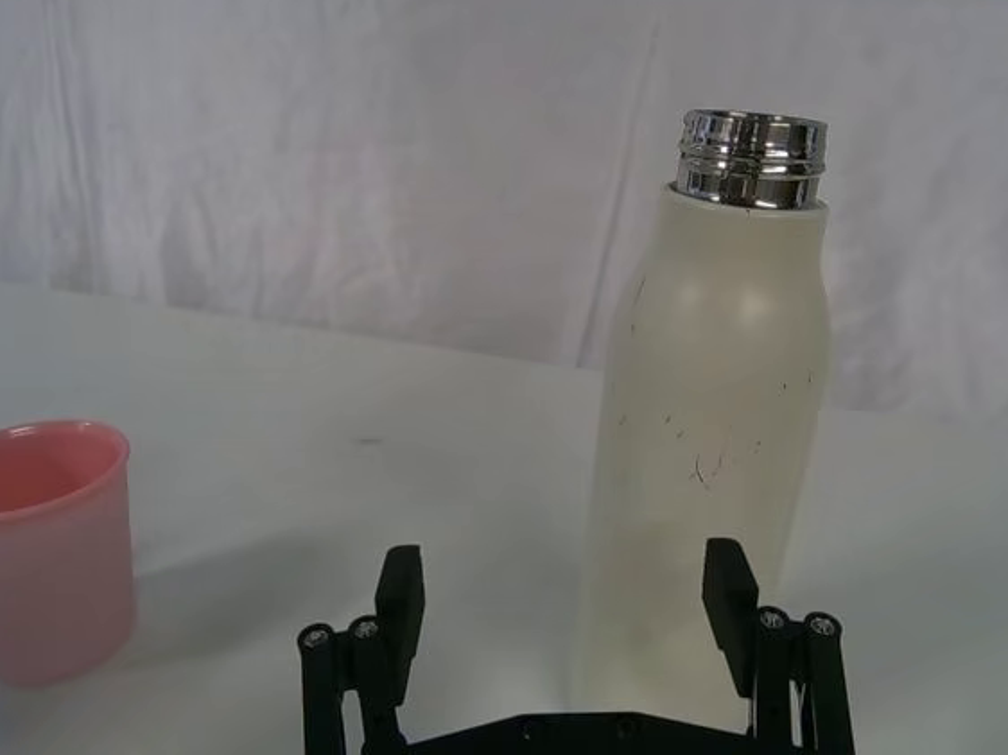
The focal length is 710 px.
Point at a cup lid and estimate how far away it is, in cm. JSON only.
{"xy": [43, 549], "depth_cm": 24.7}
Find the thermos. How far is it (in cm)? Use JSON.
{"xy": [714, 431], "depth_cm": 19.8}
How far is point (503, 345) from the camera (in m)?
0.654
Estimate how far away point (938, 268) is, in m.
0.556
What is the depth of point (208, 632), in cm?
30.1
